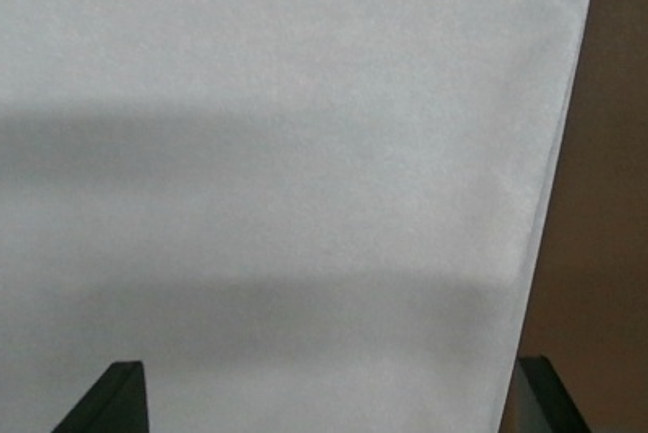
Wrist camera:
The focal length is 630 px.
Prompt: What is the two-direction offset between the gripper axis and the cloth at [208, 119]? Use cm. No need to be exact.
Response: Left 5 centimetres; up 6 centimetres.

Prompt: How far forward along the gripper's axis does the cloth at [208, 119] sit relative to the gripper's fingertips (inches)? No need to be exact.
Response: 4 inches.

